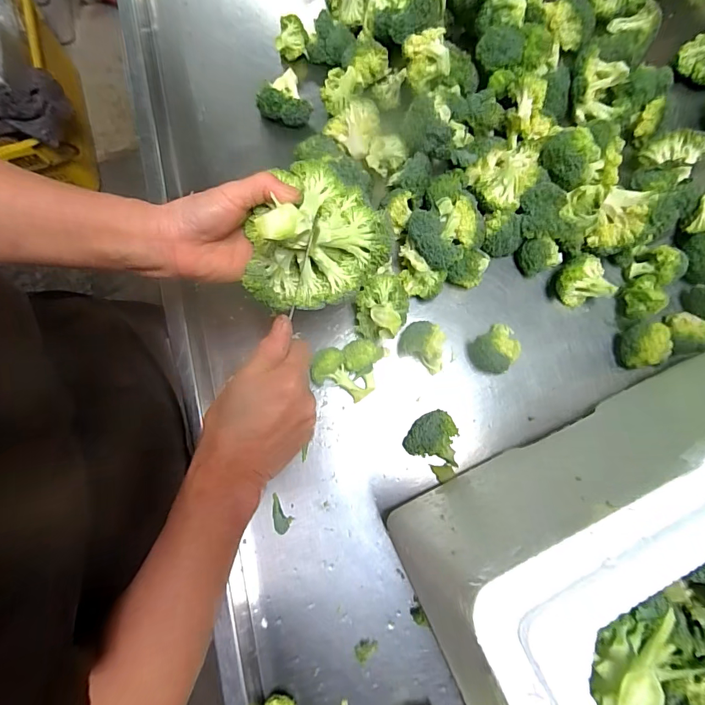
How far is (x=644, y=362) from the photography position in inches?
17.28

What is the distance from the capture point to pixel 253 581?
0.428m

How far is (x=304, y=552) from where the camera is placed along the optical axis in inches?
17.03

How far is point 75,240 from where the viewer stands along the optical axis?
0.973ft

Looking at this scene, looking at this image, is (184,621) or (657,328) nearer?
(184,621)

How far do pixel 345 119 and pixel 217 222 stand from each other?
259mm

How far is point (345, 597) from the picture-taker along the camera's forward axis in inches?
16.76

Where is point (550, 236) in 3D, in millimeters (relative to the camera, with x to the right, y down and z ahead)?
(224, -131, 460)

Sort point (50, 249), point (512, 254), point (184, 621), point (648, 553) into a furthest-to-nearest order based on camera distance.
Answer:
point (512, 254) > point (50, 249) > point (184, 621) > point (648, 553)

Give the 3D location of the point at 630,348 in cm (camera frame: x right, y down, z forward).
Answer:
(30.4, -0.5, 44.6)

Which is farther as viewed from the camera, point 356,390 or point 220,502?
point 356,390

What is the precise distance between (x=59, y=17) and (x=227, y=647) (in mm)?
1903

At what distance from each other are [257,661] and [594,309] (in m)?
0.537

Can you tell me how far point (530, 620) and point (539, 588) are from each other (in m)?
0.012

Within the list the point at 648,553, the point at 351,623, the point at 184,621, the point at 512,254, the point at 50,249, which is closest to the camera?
the point at 648,553

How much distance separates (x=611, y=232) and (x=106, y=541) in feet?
1.788

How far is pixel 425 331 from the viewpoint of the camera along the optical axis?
1.396ft

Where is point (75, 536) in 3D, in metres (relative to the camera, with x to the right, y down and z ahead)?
(-0.136, 0.091, 0.201)

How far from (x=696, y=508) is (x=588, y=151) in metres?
0.402

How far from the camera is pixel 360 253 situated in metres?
0.324

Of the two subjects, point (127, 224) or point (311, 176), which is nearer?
point (127, 224)

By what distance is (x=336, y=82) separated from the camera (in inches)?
19.38

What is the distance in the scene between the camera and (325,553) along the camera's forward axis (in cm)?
43.3
